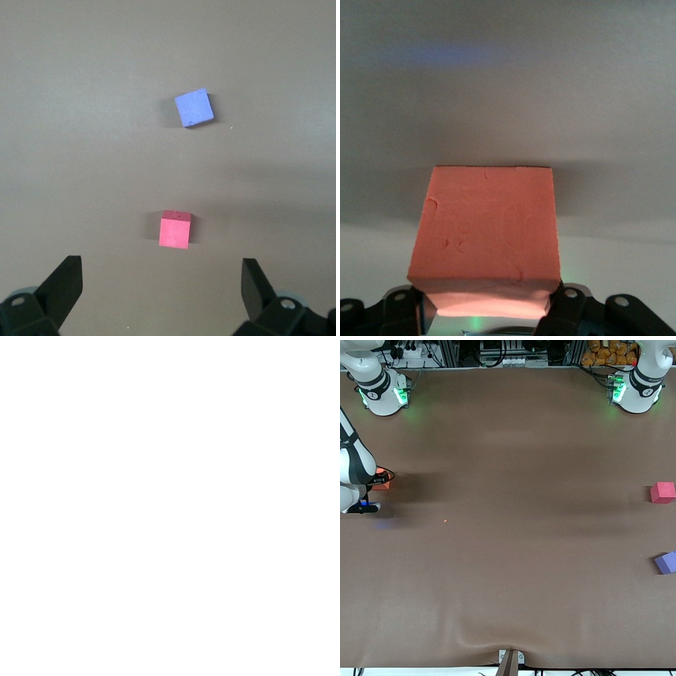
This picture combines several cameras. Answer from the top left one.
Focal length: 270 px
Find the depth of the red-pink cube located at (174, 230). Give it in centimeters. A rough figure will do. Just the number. 55
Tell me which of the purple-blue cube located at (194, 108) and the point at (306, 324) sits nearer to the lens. point at (306, 324)
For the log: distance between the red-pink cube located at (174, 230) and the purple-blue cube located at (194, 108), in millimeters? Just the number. 246
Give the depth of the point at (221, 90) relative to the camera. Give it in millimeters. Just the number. 564
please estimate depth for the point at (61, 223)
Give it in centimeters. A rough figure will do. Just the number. 63
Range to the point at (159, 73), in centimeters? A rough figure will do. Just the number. 57
